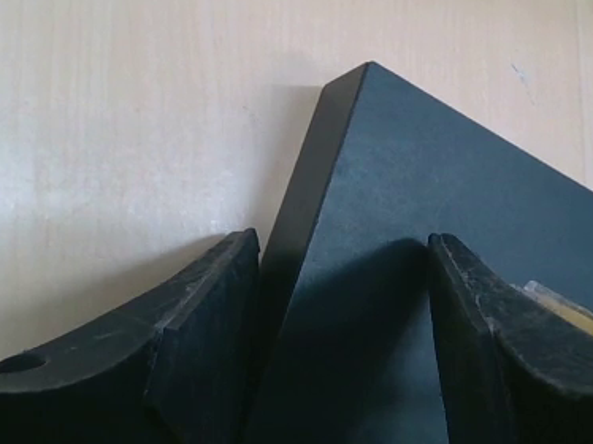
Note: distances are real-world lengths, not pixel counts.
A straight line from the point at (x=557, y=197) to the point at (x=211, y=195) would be 4 inches long.
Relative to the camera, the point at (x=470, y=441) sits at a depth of 4 inches.
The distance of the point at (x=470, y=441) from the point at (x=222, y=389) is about 2 inches.
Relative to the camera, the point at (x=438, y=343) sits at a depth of 5 inches.
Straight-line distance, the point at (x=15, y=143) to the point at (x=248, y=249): 2 inches.
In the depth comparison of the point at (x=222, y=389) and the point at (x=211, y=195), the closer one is the point at (x=222, y=389).
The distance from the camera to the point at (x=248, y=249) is 6 inches.
